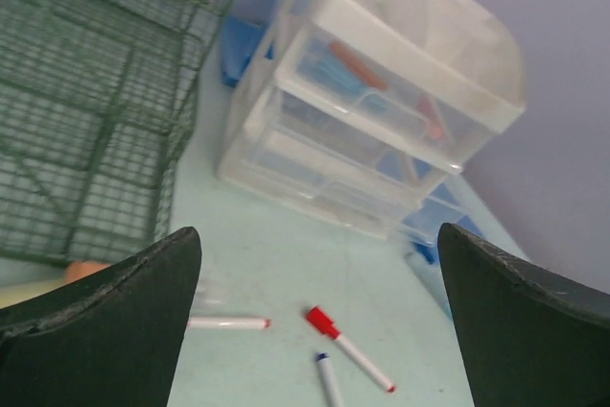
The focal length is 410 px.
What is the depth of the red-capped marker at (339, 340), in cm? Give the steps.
Physical size ≈ 10.6 cm
Edge pixels: (309, 310), (391, 392)
Size in the image = √((391 - 309)² + (392 - 310)²) = 116 px
Distance from the camera = focal length × physical size / size in the image = 410 × 10.6 / 116 = 37.5 cm
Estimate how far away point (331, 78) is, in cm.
38.7
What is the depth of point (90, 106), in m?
0.407
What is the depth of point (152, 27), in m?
0.557
